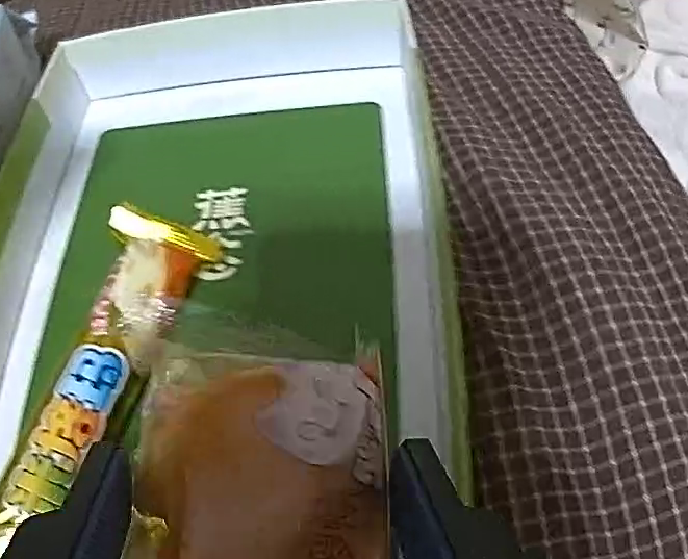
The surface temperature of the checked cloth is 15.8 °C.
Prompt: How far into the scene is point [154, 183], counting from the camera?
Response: Approx. 234 mm.

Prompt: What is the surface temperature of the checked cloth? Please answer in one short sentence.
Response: The surface temperature of the checked cloth is 15.8 °C.

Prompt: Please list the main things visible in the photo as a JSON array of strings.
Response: ["open box", "stick-shaped snack packet", "clear packet with brown contents", "checked cloth", "dark gripper fingers"]

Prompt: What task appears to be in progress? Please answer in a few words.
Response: Handling packaged snacks in a box

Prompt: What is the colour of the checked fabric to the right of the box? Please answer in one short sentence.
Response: The fabric is dark brown with pale lines.

